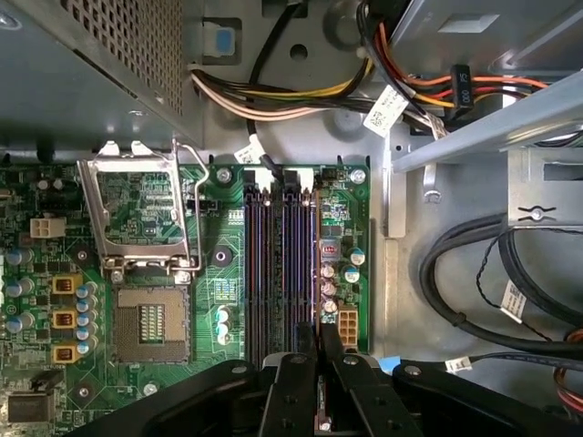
> With zero at the image's left edge, would a horizontal ruler reading at the open CPU socket exceed one at the ram?
No.
> After rotating the image 180 degrees, is the open CPU socket on the left or right of the ram?
Right.
